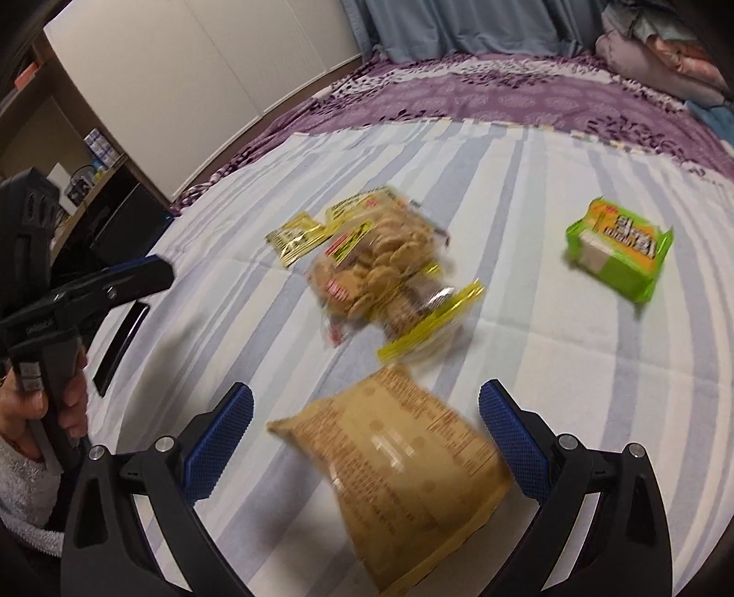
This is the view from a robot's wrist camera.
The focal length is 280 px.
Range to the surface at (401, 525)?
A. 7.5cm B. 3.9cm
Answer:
A. 7.5cm
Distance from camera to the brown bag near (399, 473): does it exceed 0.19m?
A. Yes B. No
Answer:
B. No
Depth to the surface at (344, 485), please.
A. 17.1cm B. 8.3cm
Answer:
B. 8.3cm
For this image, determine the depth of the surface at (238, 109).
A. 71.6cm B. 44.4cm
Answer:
A. 71.6cm
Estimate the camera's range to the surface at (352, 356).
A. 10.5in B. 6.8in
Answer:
B. 6.8in
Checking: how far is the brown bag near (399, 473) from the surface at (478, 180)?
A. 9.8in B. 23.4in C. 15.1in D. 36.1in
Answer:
A. 9.8in
